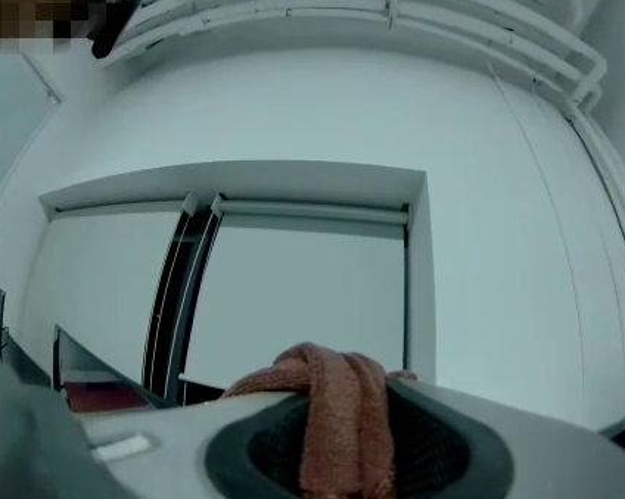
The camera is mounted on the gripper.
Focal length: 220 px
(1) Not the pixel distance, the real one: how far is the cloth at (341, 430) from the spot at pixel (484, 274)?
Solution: 56.8 centimetres
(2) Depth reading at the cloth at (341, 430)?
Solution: 6.9 centimetres
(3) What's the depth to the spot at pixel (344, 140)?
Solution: 69.0 centimetres
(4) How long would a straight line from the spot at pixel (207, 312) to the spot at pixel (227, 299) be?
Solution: 8.5 centimetres
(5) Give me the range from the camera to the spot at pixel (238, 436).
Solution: 5.2 centimetres
